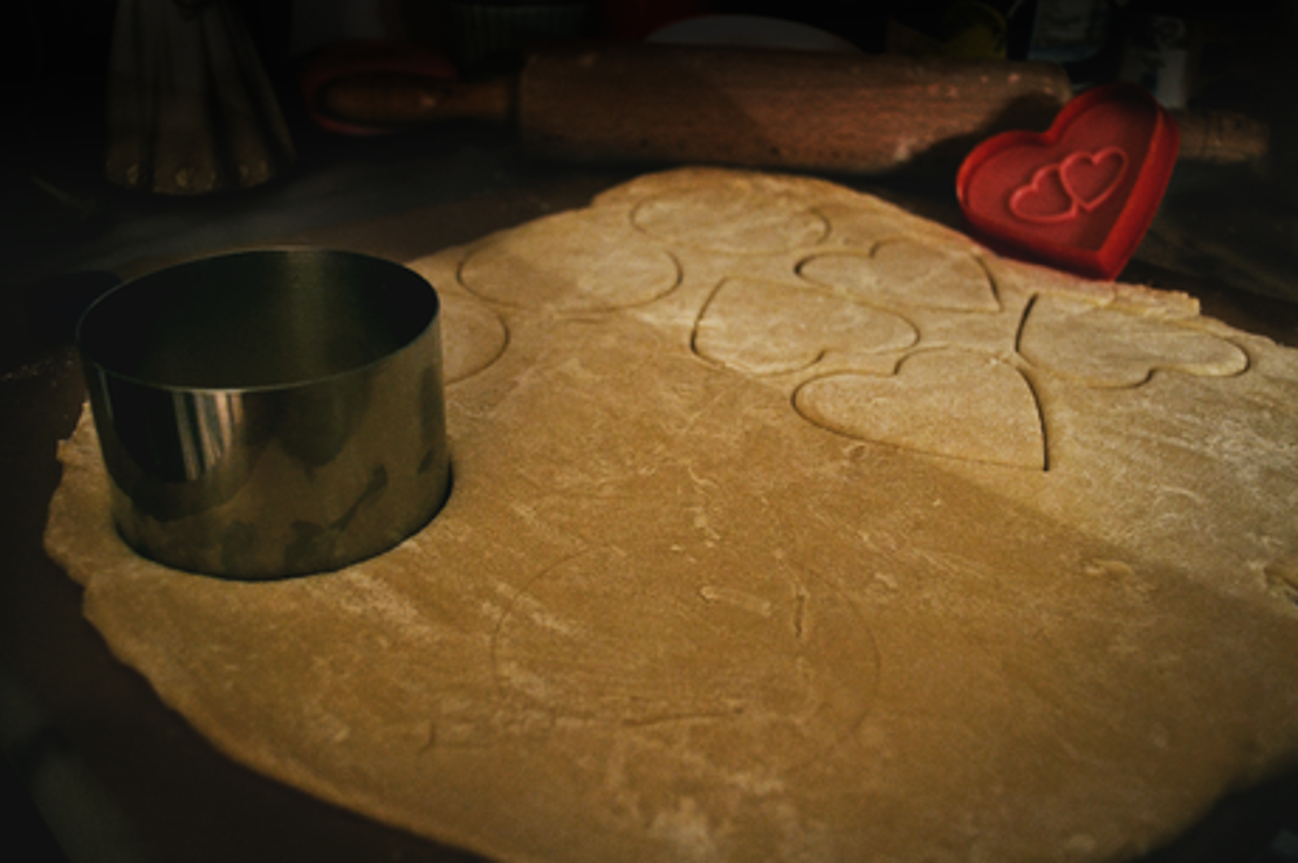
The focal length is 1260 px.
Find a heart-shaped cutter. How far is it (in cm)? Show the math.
Pixel: (1076, 181)
Edge pixels: (974, 227), (1178, 133)
Size in pixels = sqrt((1178 - 974)^2 + (227 - 133)^2) = 225 px
Real size ≈ 7.0 cm
Distance = focal length * real size / size in pixels = 1260 * 7.0 / 225 = 39.2 cm
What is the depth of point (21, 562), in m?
0.262
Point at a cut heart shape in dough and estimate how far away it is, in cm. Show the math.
Pixel: (935, 407)
Edge pixels: (794, 396), (1039, 418)
Size in pixels = sqrt((1039 - 794)^2 + (418 - 396)^2) = 246 px
Real size ≈ 6.2 cm
Distance = focal length * real size / size in pixels = 1260 * 6.2 / 246 = 31.8 cm
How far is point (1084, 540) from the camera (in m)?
0.276
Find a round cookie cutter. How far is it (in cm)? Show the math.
Pixel: (269, 410)
Edge pixels: (94, 410), (444, 410)
Size in pixels = 444 - 94 = 350 px
Real size ≈ 7.1 cm
Distance = focal length * real size / size in pixels = 1260 * 7.1 / 350 = 25.6 cm
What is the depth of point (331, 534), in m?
0.256
